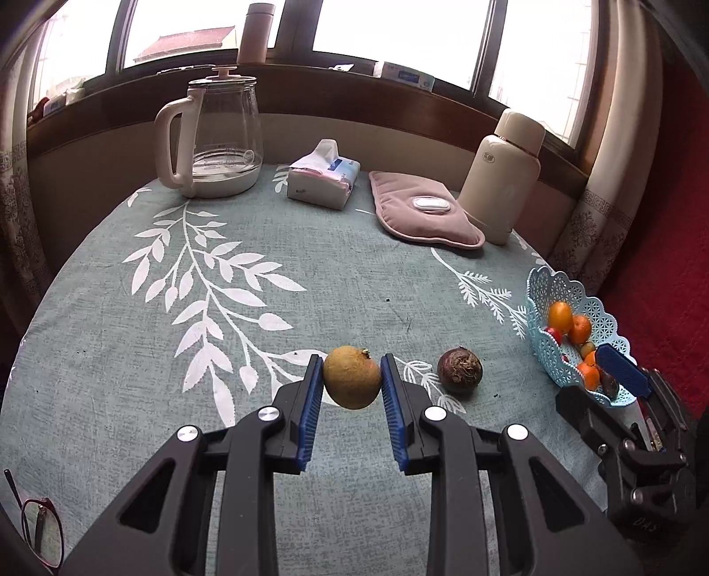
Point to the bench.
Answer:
[132,377]

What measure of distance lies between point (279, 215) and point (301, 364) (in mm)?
221

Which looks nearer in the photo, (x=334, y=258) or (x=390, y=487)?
(x=390, y=487)

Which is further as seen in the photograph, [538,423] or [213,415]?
[538,423]

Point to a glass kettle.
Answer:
[217,132]

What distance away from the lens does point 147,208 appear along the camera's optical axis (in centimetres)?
30.0

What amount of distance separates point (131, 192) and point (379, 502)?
769 mm

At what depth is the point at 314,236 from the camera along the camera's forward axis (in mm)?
323

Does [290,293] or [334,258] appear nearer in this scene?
[290,293]

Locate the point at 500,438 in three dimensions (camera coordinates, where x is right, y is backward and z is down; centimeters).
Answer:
(4.6, -6.7, 4.5)

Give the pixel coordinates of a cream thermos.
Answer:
(505,173)

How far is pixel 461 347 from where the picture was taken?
0.737ft

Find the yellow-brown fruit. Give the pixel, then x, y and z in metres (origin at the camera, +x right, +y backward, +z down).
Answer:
[352,382], at (0.000, -0.108, 0.037)

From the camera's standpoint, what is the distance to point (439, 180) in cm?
64.0

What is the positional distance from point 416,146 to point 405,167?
6.0 centimetres

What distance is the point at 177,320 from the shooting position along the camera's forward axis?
20.0 centimetres

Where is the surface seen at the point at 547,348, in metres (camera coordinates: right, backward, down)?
(0.184, -0.205, 0.052)

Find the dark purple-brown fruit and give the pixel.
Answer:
(460, 370)

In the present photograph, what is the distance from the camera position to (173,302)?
21.1 cm

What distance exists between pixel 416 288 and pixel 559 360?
17.3cm

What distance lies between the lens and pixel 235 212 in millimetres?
336

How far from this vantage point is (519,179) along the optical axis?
14.62 inches
